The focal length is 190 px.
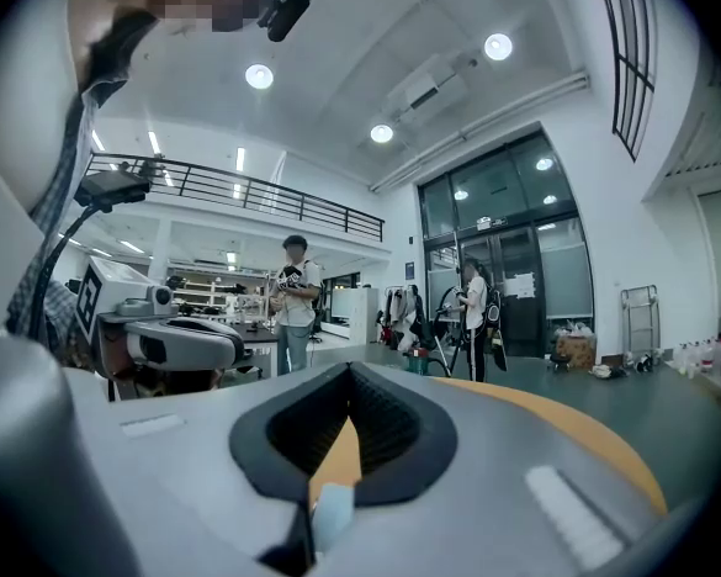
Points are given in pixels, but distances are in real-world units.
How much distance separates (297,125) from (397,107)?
194.2 centimetres

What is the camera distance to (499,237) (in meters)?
2.571

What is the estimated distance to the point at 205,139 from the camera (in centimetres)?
245.7

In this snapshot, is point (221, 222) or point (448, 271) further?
point (448, 271)

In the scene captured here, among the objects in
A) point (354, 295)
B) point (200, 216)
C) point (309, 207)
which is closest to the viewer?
point (200, 216)

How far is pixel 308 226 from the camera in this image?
2.901 metres

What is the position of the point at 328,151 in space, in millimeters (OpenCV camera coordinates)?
(-679, -2937, 3367)

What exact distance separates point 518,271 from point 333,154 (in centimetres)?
415.4

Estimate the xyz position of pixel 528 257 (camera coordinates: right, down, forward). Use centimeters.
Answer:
(250.8, -43.0, 222.4)

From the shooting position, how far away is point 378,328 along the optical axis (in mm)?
3995

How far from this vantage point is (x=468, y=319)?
1.631m

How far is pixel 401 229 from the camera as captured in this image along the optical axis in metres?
3.708

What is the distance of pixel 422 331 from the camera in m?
3.027

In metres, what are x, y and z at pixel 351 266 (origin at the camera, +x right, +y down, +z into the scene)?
(-0.227, -0.569, 4.881)

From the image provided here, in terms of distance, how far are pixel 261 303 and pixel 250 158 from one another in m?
3.456

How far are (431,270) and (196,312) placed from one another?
13.055 ft

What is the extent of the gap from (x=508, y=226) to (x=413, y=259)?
68.78 inches

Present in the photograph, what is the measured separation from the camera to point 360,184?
390.8cm

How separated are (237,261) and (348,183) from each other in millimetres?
3065

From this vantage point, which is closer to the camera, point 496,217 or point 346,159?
point 496,217

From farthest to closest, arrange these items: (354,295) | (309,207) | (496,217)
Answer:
(354,295)
(309,207)
(496,217)

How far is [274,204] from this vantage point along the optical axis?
2890 mm

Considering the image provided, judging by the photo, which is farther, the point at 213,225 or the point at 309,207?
the point at 309,207
